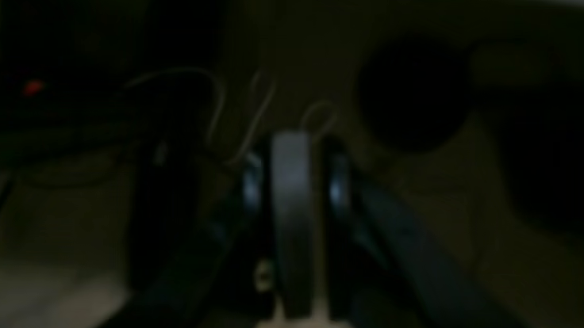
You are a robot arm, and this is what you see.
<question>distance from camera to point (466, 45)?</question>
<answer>19.4 in or so.</answer>
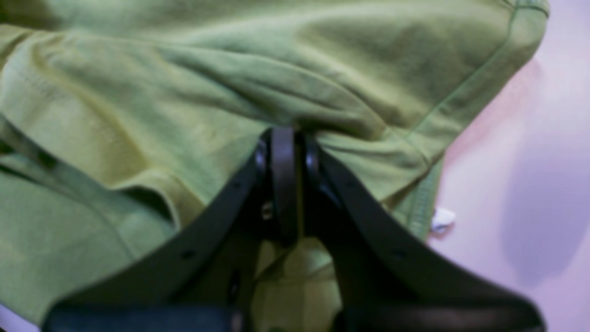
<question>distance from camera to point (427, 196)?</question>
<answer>4.4 in or so.</answer>
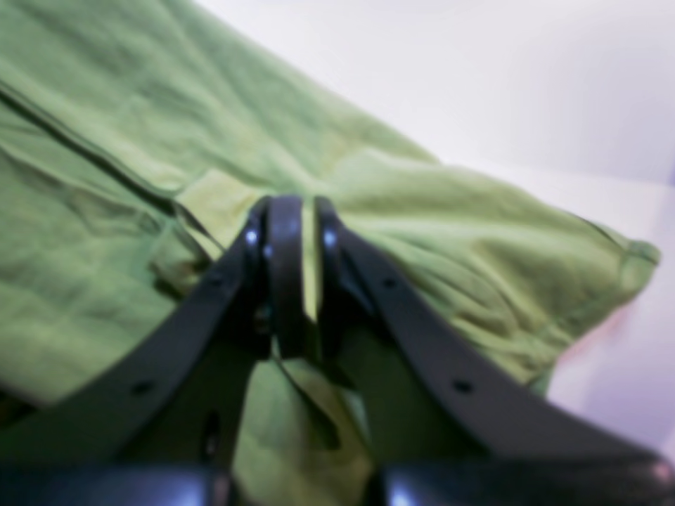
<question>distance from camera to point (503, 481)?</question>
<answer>1.5 in or so.</answer>
